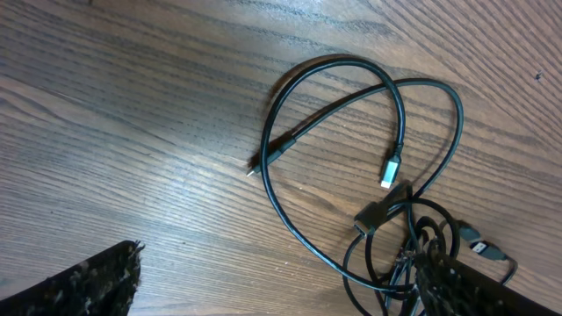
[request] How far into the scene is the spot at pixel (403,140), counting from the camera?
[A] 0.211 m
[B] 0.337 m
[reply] [A] 0.211 m
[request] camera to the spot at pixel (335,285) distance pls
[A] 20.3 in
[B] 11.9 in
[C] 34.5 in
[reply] [B] 11.9 in
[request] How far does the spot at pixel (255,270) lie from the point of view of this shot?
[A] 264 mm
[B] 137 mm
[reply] [A] 264 mm
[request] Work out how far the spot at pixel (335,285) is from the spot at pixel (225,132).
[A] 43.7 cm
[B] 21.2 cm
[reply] [B] 21.2 cm
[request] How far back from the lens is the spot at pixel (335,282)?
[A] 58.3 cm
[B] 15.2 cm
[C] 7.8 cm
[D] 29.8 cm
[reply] [D] 29.8 cm
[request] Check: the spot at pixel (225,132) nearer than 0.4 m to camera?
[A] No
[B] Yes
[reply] [B] Yes
